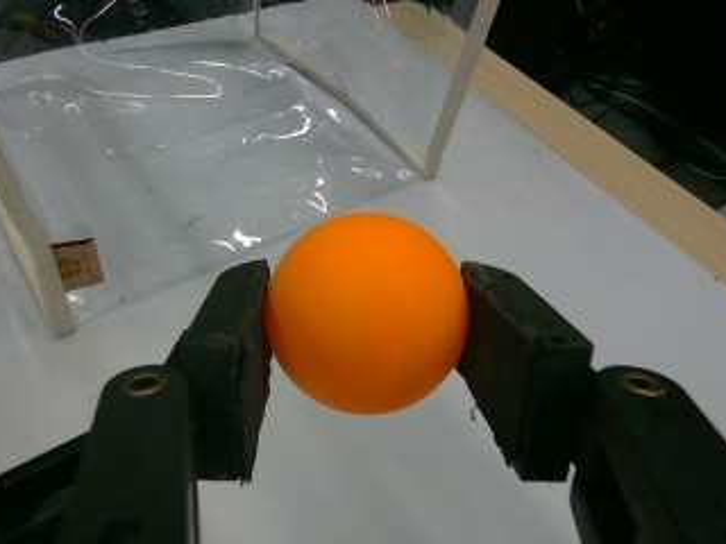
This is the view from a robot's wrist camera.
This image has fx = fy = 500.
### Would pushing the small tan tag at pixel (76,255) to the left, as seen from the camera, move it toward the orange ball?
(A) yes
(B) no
(B)

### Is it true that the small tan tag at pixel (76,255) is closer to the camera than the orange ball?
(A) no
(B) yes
(A)

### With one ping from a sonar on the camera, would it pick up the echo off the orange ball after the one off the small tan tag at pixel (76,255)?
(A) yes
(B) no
(B)

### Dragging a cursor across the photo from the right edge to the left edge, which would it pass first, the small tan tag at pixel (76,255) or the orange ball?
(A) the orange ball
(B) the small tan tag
(A)

